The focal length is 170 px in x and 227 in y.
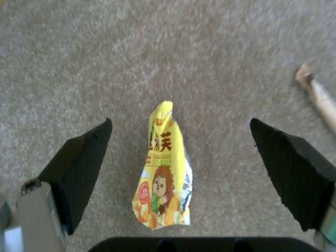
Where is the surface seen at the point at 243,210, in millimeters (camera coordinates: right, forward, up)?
(85, 193, -71)

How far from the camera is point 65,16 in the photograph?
0.833 ft

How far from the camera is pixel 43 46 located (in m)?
0.25

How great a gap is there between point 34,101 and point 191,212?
0.25 metres

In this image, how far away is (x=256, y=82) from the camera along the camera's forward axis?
0.682 ft

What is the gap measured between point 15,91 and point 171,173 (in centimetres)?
25.0

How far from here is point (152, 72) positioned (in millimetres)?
226

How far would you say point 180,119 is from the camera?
21.4cm

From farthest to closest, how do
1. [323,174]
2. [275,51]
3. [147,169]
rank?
1. [275,51]
2. [147,169]
3. [323,174]

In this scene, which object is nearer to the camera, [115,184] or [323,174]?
[323,174]

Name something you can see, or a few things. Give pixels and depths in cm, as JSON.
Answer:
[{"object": "yellow wrapper", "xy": [164, 178], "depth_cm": 18.7}]

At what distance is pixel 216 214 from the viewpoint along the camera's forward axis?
19.6 centimetres

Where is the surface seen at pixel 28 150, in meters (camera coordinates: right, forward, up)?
(-0.193, 0.230, -0.024)

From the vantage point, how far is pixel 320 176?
0.07 meters

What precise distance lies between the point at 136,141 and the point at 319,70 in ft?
0.76

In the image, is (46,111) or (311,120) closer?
(311,120)

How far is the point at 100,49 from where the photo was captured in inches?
9.46

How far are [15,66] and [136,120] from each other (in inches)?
8.03
